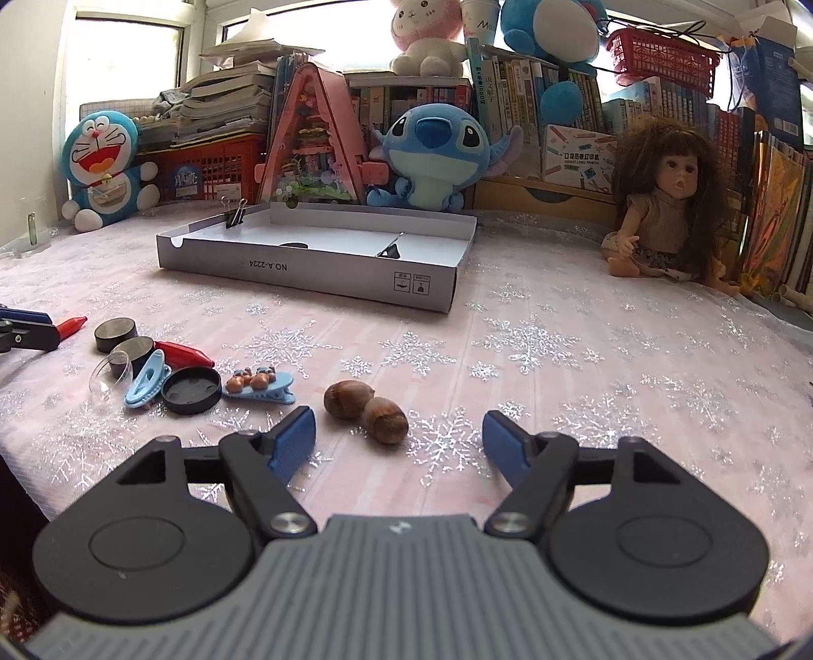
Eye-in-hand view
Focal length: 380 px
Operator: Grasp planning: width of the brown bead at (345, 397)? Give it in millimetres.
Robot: 19 millimetres
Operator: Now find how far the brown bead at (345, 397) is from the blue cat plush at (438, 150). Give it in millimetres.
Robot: 382 millimetres
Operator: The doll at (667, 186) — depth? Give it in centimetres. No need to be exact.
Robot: 38 centimetres
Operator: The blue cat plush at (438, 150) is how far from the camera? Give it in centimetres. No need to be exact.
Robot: 44 centimetres
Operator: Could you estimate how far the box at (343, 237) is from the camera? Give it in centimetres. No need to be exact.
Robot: 45 centimetres
